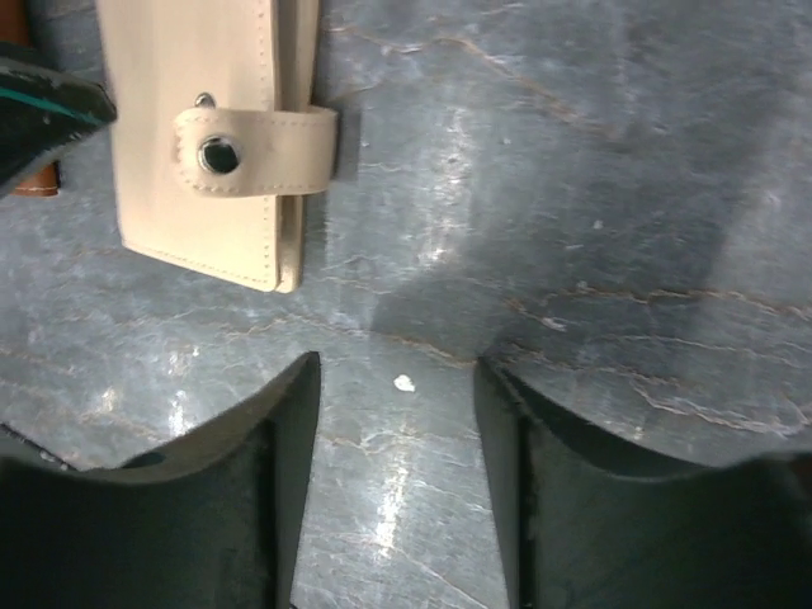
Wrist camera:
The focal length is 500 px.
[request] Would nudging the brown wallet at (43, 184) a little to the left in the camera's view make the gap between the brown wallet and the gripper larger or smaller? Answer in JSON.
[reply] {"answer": "larger"}
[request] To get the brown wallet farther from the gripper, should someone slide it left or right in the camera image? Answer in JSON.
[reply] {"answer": "left"}
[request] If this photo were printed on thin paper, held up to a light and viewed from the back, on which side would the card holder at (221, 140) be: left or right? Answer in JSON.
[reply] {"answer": "right"}
